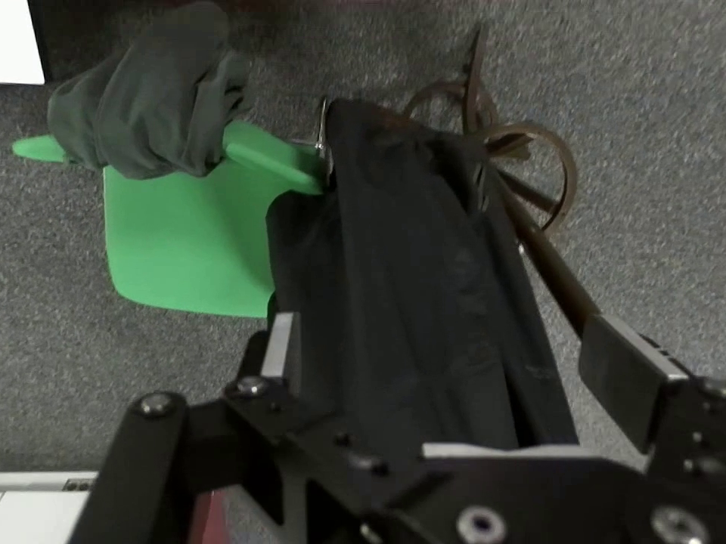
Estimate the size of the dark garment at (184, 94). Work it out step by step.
Physical size ≈ 28.9 cm
Edge pixels: (83, 164), (241, 56)
Size in pixels = √((241 − 83)² + (164 − 56)²) = 191 px
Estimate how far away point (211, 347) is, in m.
1.840
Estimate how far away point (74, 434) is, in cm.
201.8
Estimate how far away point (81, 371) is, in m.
1.873
